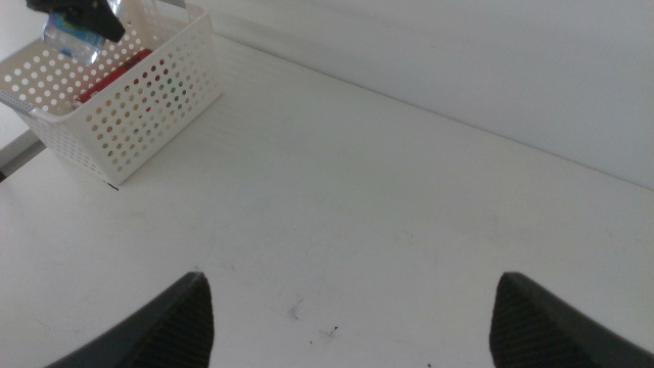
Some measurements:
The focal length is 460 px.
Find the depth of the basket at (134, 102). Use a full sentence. From where the picture was taken, the basket at (134, 102) is about 23.4in away.
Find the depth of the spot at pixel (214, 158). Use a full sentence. From where the picture was taken, the spot at pixel (214, 158) is about 26.3in away.
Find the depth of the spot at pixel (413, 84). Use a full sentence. From where the picture was taken, the spot at pixel (413, 84) is about 28.3in away.
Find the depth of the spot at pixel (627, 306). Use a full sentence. From where the picture was taken, the spot at pixel (627, 306) is about 19.5in away.
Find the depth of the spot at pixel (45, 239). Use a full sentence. From where the picture was taken, the spot at pixel (45, 239) is about 23.7in away.
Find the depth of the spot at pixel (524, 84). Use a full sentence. From where the picture was taken, the spot at pixel (524, 84) is about 23.7in away.
